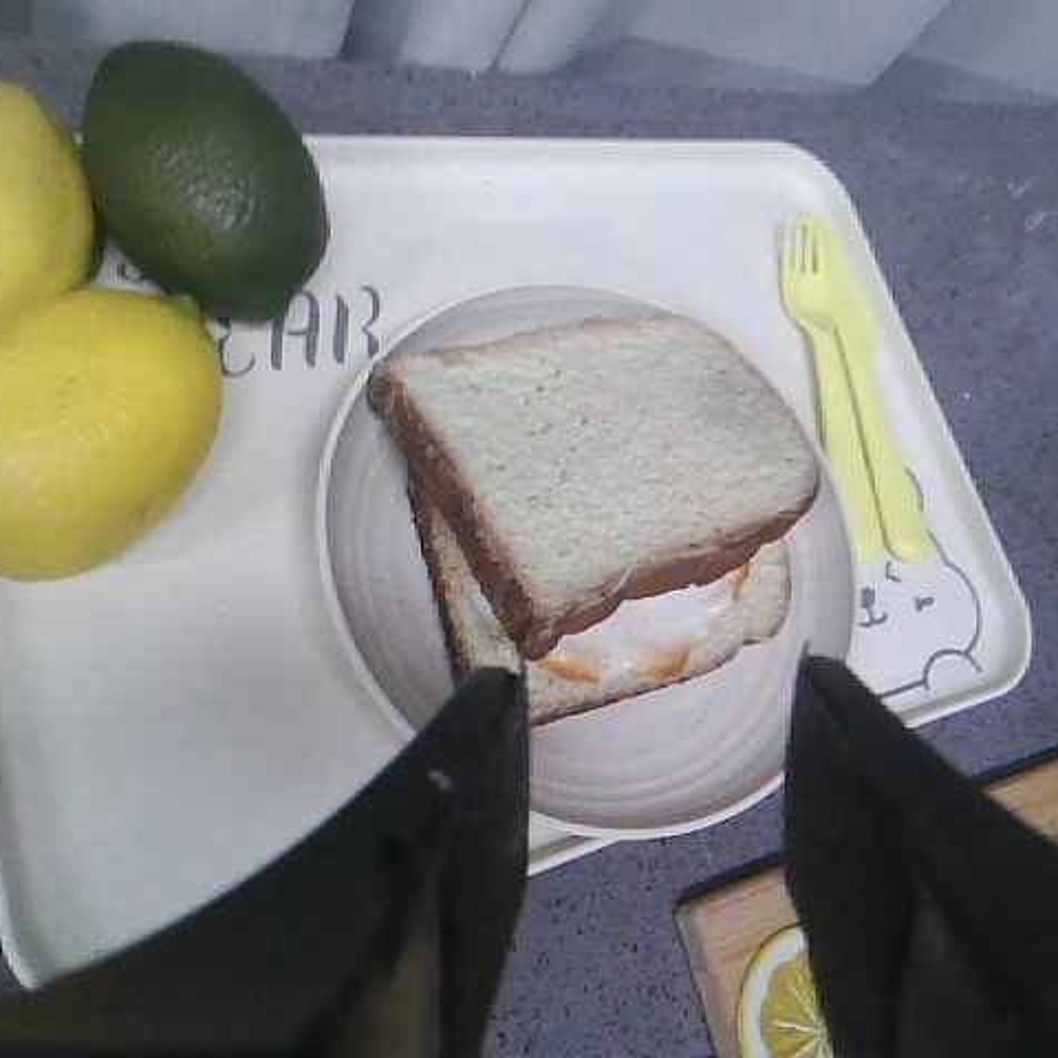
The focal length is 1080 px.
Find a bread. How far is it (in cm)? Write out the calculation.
Pixel: (602, 461)
Edge pixels: (544, 329), (671, 588)
Apparent span = √((671 - 544)² + (588 - 329)²) = 288 px
Real span ≈ 10.1 cm
Distance = focal length · real span / apparent span = 1080 · 10.1 / 288 = 37.9 cm
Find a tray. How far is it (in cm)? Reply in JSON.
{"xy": [166, 710], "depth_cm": 30.4}
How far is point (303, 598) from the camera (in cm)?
33.5
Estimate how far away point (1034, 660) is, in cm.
46.8
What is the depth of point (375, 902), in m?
0.071
